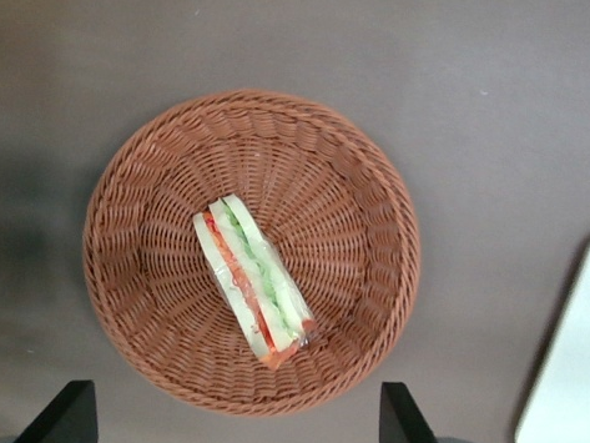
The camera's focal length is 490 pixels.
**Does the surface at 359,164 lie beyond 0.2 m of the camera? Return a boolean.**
True

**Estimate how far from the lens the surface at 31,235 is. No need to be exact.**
About 0.47 m.

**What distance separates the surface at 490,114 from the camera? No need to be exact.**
About 0.45 m.

